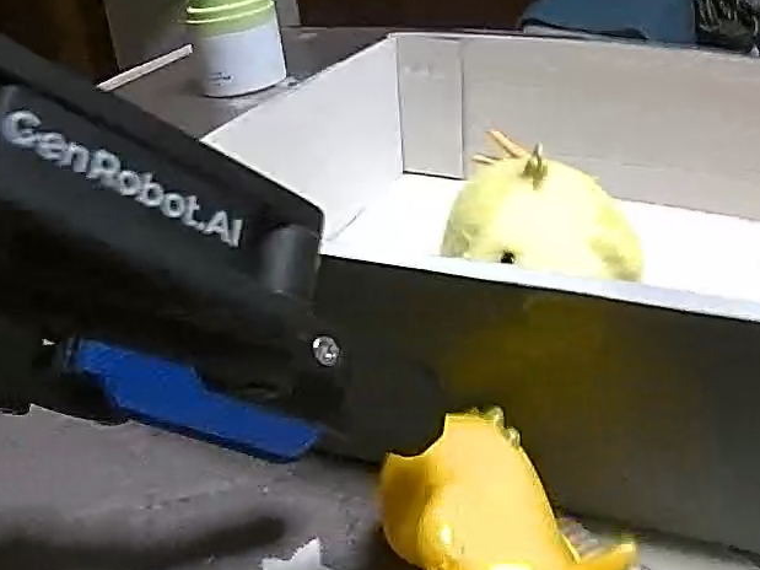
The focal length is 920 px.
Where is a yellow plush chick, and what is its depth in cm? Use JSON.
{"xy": [533, 211], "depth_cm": 25.8}
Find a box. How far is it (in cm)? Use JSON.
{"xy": [711, 401], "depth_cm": 18.6}
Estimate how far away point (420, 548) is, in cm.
18.7
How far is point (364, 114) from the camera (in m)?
0.368
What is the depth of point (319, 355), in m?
0.154
